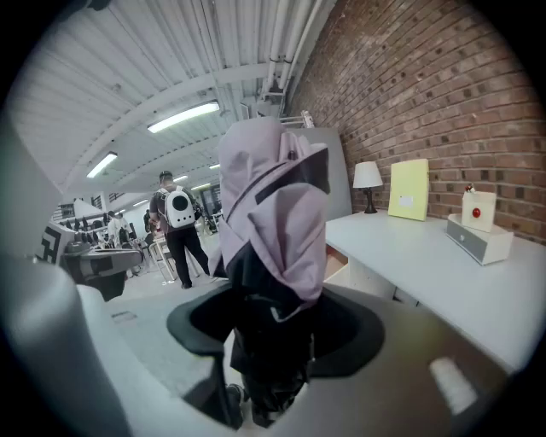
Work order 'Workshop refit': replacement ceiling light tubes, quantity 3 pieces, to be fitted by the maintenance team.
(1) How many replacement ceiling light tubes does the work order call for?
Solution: The work order calls for 3 pieces.
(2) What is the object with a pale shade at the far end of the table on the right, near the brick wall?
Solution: It is a table lamp with a white shade and a dark base.
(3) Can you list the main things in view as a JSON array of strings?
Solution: ["pink and black fabric", "black gripper", "white table", "table lamp", "yellow rectangular object", "white and grey box", "person with a backpack", "brick wall", "ceiling lights"]
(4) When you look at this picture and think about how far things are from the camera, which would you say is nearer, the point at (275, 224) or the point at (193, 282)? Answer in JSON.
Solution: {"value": "point at (275, 224)"}
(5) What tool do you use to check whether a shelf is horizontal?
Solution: A spirit level
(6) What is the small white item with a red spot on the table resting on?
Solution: It is resting on a white and grey box.
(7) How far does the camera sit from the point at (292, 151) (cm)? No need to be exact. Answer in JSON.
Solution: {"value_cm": 7}
